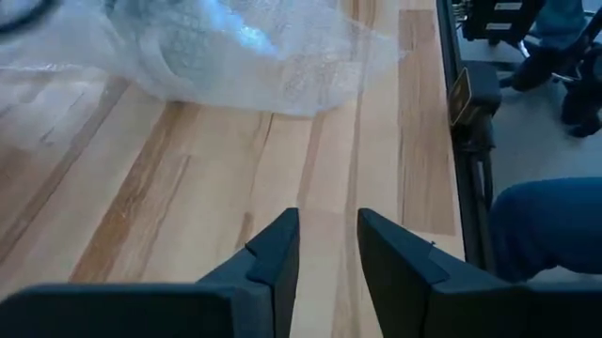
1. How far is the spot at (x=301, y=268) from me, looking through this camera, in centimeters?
24.3 centimeters
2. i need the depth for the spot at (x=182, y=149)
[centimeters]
32.1 centimeters
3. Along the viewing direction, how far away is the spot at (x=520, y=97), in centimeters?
137.5 centimeters
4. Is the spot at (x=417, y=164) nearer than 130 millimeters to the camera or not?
No
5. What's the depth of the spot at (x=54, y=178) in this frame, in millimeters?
313 millimeters
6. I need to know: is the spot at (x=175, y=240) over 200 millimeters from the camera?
Yes
